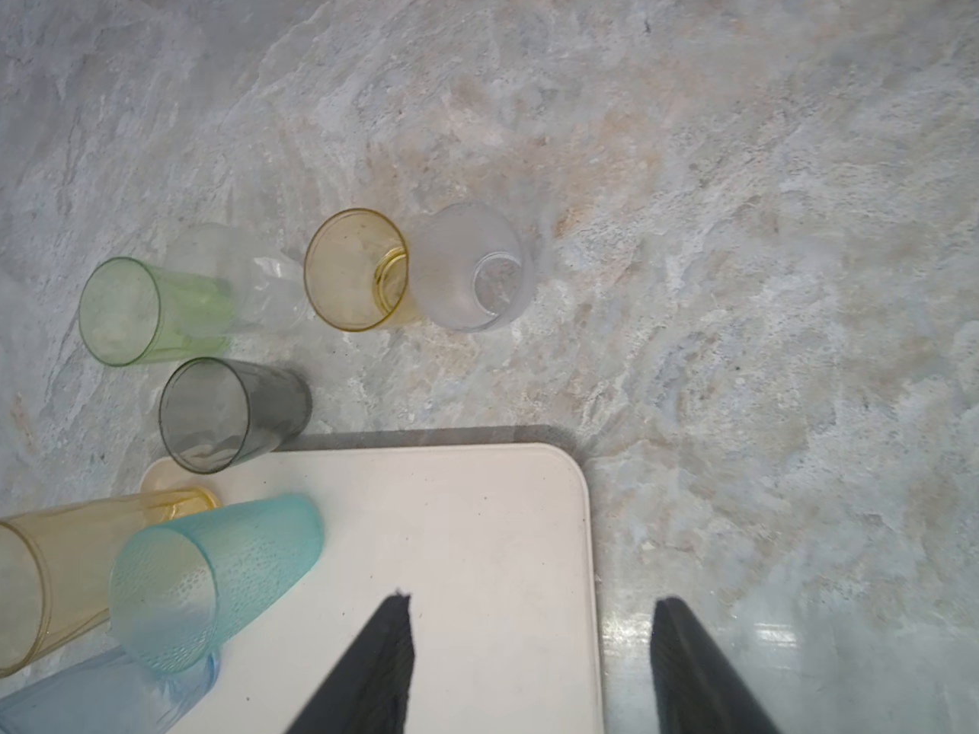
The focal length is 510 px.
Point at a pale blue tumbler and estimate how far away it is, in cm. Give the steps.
Position in the image: (202, 569)
Edges: (174, 520), (253, 619)
Size in pixels = √((253 - 174)² + (619 - 520)²) = 127 px
Actual size ≈ 7.6 cm
Distance = focal length · actual size / size in pixels = 510 · 7.6 / 127 = 30.5 cm
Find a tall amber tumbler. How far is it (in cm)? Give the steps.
Position in the image: (24, 569)
Edges: (47, 510), (107, 617)
Size in pixels = √((107 - 47)² + (617 - 510)²) = 123 px
Actual size ≈ 7.3 cm
Distance = focal length · actual size / size in pixels = 510 · 7.3 / 123 = 30.3 cm
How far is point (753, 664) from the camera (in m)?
0.34
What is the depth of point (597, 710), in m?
0.36
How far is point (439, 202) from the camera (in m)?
0.41
